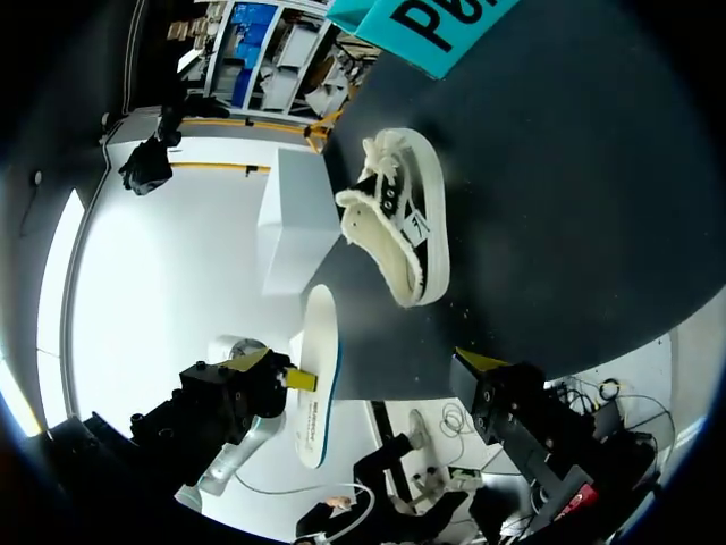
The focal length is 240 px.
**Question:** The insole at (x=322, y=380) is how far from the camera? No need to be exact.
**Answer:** Approx. 10 inches.

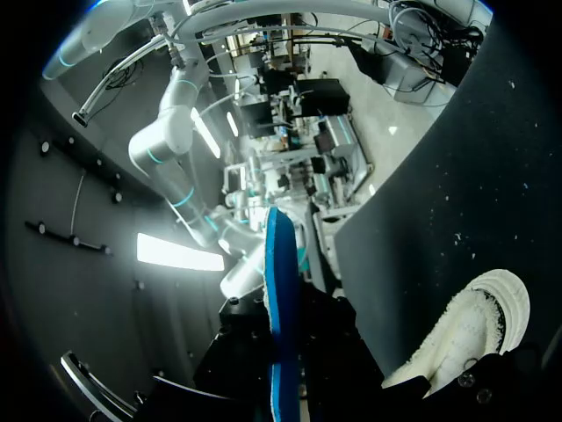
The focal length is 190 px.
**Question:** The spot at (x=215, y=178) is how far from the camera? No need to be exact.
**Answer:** Approx. 183 inches.

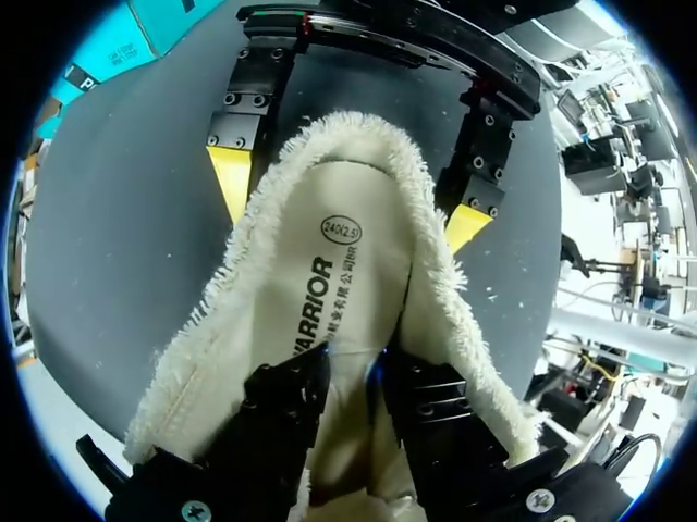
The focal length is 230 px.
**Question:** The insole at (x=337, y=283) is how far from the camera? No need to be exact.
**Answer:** Approx. 4 inches.

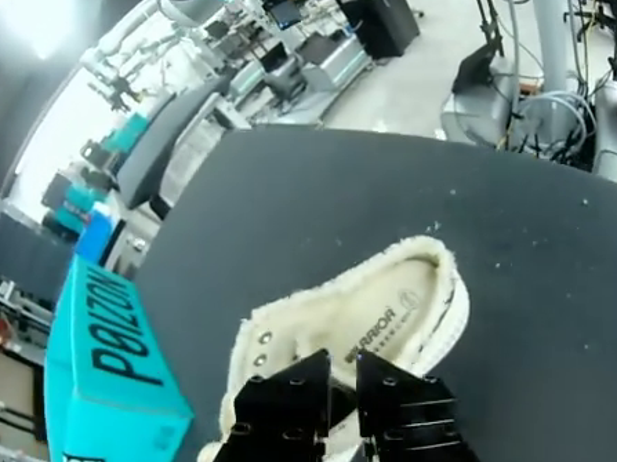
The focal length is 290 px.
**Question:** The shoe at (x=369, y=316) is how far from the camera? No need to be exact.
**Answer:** Approx. 8 inches.

